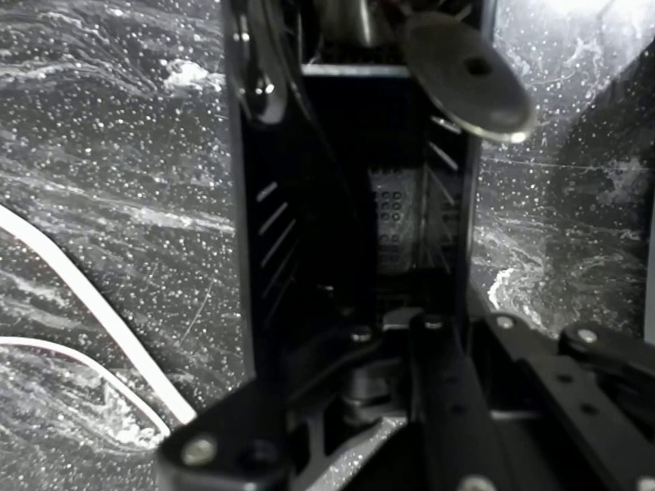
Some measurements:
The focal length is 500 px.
The depth at pixel 138,103 is 26.0 centimeters.
The distance from the camera to pixel 203,54 is 24.9 centimeters.
Between pixel 304,176 and pixel 18,403, the lens is nearest to pixel 304,176.
Along the camera's viewing axis, pixel 645,307 is 26.0 centimeters out.
Depth-wise, pixel 130,440 exceeds pixel 561,417 by 24.1 centimeters.
Between pixel 138,103 and pixel 203,54, the distance is 4.3 centimeters.
Pixel 645,307 and pixel 304,176 are 21.9 centimeters apart.
